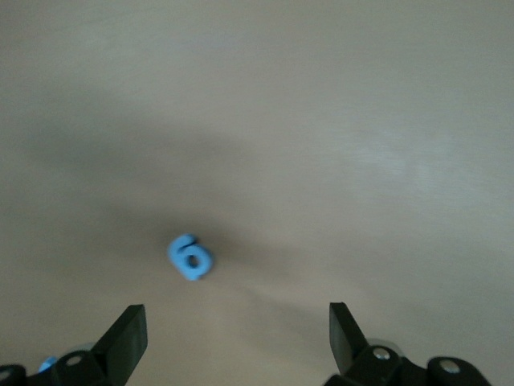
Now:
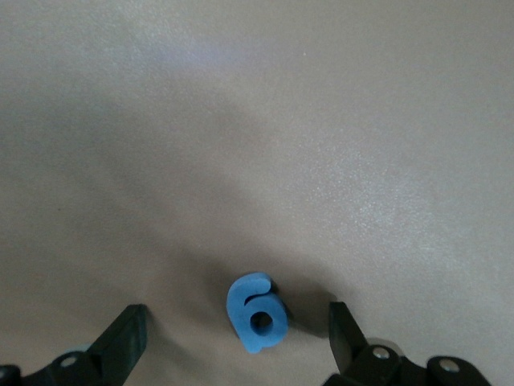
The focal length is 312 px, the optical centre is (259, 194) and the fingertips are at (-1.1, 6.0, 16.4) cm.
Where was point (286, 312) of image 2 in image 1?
[208, 253]
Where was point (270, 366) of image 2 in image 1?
[206, 287]
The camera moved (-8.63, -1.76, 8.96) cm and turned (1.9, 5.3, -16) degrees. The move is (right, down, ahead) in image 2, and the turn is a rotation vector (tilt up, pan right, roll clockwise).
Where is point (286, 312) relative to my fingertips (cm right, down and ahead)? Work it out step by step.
In image 1: (208, 253)
Lens distortion: small
With the camera's turn undone = (208, 253) rotated by (-1.9, -5.3, 16) degrees = (161, 244)
Disparity in x = 161 - 286 = -125 px
Pixels from centre = 161 - 259 = -98 px
Depth = (focal length * move right - pixels from centre * move ahead) / disparity = (312 * (-8.63) - (-98) * 8.96) / (-125) = (-2692.56 - (-878.08)) / (-125) = -1814.48 / (-125) = 14.5 cm
Right of the camera = (x - centre x) * depth / focal length = (286 - 259) * 14.5 / 312 = 1.3 cm
Down from the camera = (y - centre y) * depth / focal length = (312 - 194) * 14.5 / 312 = 5.5 cm
Offset = (right, down, depth) - fingertips = (1.3, 5.5, 14.5) - (-1.1, 6.0, 16.4) = (2.4, -0.5, -1.9) cm
Is that point where the fingertips would close? maybe
